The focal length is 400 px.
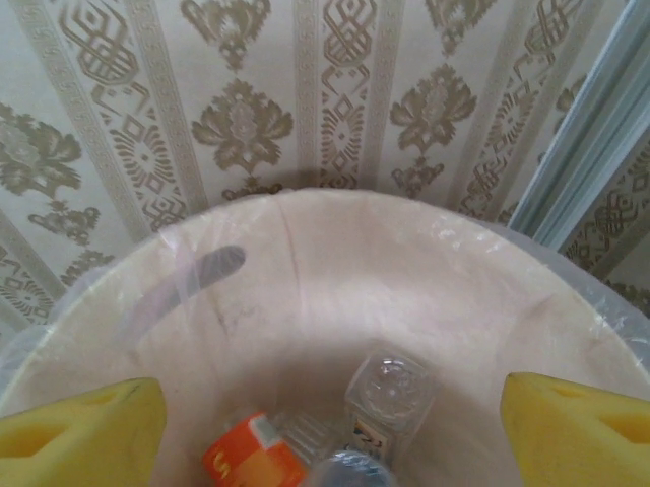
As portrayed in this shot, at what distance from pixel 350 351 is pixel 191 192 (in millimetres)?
180

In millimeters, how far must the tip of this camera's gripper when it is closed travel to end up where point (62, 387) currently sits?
141

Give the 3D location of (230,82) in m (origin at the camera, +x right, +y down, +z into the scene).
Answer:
(-0.061, -0.101, 0.248)

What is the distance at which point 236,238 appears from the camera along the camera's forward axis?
9.09 inches

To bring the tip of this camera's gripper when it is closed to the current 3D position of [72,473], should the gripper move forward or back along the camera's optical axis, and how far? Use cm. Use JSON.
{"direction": "back", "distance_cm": 3.1}

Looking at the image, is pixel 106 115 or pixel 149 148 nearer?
pixel 106 115

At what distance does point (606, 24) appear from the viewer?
274 mm

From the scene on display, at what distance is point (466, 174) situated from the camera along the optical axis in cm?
35.6

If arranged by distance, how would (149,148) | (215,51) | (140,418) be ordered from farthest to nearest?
(149,148) → (215,51) → (140,418)

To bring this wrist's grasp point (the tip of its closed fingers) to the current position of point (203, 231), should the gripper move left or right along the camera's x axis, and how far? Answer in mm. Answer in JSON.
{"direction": "left", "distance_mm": 68}

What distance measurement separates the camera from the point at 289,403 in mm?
349

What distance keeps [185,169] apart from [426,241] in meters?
0.18

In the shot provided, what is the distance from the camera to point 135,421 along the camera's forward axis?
81mm

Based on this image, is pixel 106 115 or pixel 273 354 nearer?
pixel 106 115

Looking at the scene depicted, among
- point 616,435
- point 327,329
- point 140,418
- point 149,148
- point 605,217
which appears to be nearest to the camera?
point 616,435

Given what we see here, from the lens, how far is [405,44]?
0.25 metres

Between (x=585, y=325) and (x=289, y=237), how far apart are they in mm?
162

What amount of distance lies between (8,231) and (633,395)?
0.40 meters

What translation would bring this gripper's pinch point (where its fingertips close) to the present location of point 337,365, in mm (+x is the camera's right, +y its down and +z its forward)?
(7, 68, 242)

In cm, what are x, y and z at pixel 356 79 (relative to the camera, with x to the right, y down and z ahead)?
(1.9, -11.0, 26.5)

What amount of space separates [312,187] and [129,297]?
172 millimetres

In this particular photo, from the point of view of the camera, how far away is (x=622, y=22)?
27.3 centimetres

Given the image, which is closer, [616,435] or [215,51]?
[616,435]

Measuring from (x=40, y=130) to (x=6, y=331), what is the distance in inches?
9.57

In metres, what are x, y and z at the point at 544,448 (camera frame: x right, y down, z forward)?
(0.043, 0.041, 0.077)

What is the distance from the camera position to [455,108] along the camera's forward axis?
0.30m

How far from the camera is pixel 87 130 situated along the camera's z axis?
250mm
